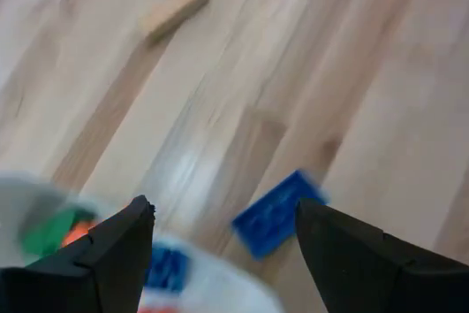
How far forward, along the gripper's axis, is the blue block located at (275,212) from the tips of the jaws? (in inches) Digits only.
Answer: 3.3
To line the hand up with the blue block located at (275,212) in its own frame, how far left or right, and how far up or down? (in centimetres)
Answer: right by 4.6 / down by 4.8
